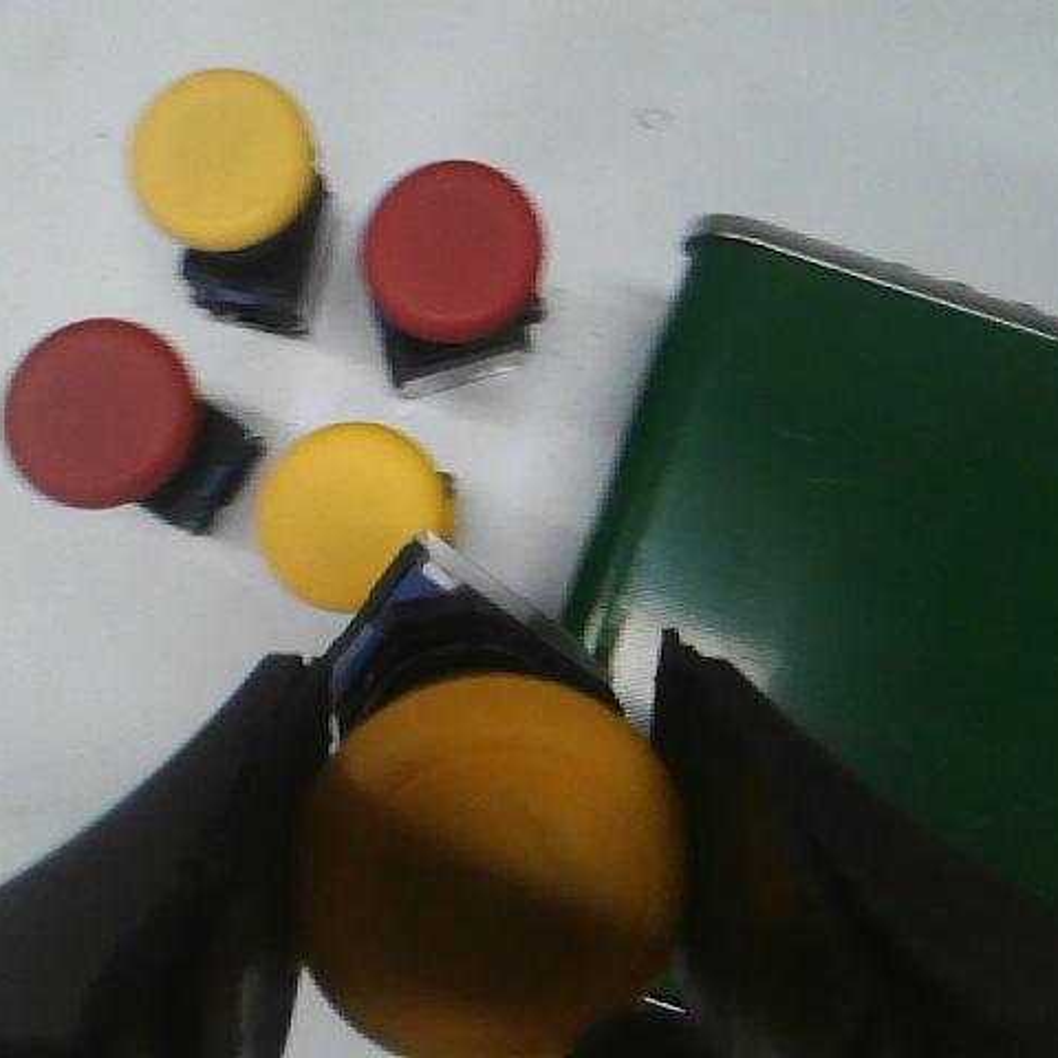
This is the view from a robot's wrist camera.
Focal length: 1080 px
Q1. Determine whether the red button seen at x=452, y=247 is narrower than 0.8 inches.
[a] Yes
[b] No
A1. b

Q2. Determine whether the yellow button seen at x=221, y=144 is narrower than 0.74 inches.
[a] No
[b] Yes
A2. a

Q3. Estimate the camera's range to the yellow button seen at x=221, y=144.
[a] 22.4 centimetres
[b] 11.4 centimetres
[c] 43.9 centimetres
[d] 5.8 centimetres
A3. a

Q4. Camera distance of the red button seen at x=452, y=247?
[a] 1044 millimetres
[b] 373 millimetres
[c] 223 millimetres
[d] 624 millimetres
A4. c

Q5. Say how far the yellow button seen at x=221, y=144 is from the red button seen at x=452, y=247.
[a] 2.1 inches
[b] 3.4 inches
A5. a

